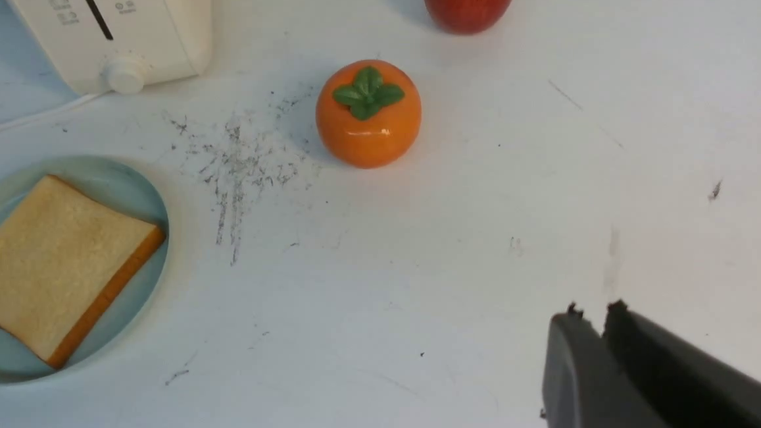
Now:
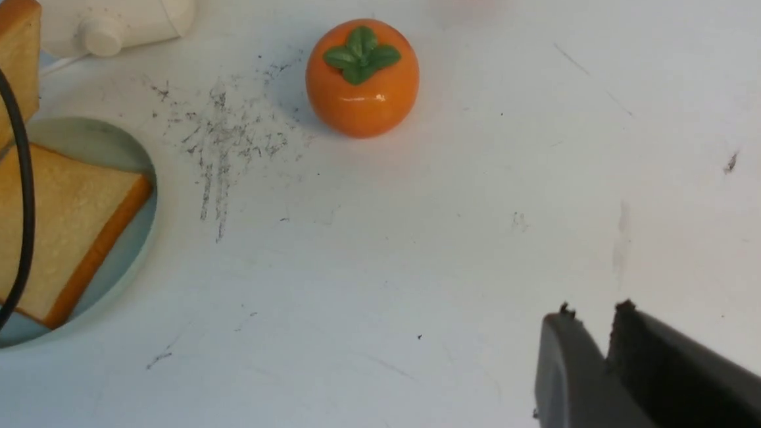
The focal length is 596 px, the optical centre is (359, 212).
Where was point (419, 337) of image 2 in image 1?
[421, 354]
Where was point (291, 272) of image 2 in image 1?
[301, 294]
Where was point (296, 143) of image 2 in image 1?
[306, 172]
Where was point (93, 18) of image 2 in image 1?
[117, 59]
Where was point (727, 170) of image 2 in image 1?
[711, 197]
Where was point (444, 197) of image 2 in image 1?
[445, 223]
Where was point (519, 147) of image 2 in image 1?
[516, 177]
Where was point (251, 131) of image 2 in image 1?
[264, 162]
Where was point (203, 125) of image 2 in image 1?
[219, 156]
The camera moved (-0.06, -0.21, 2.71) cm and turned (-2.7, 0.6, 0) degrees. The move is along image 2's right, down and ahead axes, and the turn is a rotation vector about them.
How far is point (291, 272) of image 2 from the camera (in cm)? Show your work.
Match in image 1: (301, 294)
Lens distortion: small
Corrected for the turn = (301, 294) rotated by (2.7, -0.6, 0) degrees = (295, 266)
Shift in y = 266 - 272 = -6 px, too small to triangulate
Depth by eye ~ 40.2 cm
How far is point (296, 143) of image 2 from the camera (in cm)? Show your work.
Match in image 1: (306, 172)
Lens distortion: small
Corrected for the turn = (306, 172) rotated by (2.7, -0.6, 0) degrees = (299, 144)
Shift in x = 299 - 296 = 3 px, too small to triangulate
Depth by eye ~ 45.4 cm
